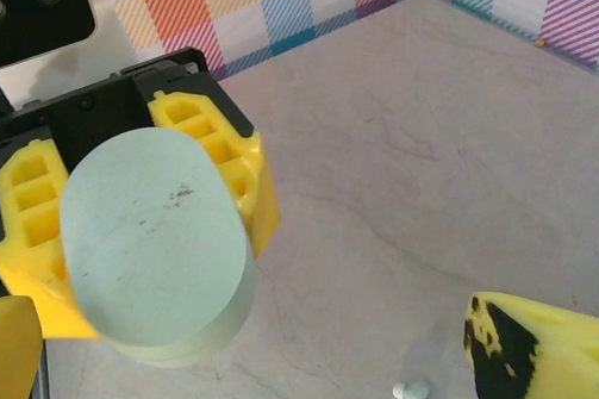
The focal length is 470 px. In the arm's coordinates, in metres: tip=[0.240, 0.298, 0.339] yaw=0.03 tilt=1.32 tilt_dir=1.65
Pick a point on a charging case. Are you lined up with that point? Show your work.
Charging case: pixel (155, 250)
Spot straight below the gripper: (250, 319)
Gap right in the image ≈ -0.019 m
Gap up in the image ≈ 0.014 m
Image right, in the arm's axes = (cos(yaw), sin(yaw)) = (cos(0.03), sin(0.03)) = (1.000, 0.030)
Image up, in the arm's axes = (-sin(yaw), cos(yaw)) = (-0.030, 1.000)
Move = gap right × image right + gap up × image up = -0.019 × (1.000, 0.030) + 0.014 × (-0.030, 1.000) = (-0.019, 0.013) m
New position = tip + move = (0.240, 0.298) + (-0.019, 0.013) = (0.221, 0.311) m
Distance to move = √((-0.019)² + 0.013²) = 0.023 m
Lined up (within 0.02 m)? 0.023 ≥ 0.02, so no
